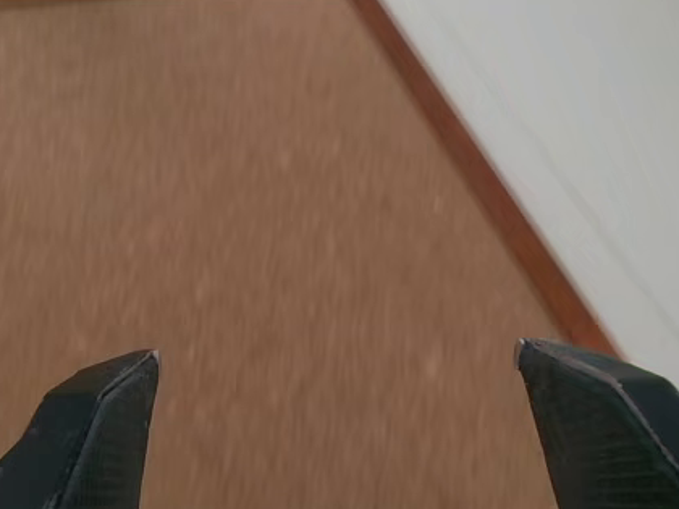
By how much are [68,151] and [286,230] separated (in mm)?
104

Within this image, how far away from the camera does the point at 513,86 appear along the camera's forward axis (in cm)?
35.7

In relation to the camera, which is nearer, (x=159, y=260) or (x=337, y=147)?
(x=159, y=260)

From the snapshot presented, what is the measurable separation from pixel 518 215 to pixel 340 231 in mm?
85

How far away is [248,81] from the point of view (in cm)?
31.9

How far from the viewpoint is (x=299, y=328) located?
0.806ft

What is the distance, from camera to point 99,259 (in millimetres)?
246

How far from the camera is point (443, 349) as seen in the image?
253 millimetres

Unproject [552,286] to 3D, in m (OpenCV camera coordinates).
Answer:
(0.090, 0.014, 0.280)

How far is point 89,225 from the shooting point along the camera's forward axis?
25.4 cm

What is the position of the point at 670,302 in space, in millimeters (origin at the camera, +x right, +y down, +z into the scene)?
(147, 22, 295)

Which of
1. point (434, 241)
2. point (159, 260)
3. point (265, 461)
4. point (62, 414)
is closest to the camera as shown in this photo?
point (62, 414)

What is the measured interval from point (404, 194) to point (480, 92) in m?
0.091

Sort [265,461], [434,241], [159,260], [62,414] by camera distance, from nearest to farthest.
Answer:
1. [62,414]
2. [265,461]
3. [159,260]
4. [434,241]

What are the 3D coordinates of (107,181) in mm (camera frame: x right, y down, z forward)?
(-101, -32, 269)

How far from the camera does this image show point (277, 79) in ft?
1.062

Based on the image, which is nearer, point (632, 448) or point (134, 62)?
point (632, 448)

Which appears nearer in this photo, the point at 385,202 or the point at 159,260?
the point at 159,260

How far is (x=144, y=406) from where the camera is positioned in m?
0.088

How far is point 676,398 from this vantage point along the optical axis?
7.6 cm

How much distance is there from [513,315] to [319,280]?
8.2 centimetres

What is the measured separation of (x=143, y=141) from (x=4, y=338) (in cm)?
11.1

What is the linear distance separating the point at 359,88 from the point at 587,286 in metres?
0.147
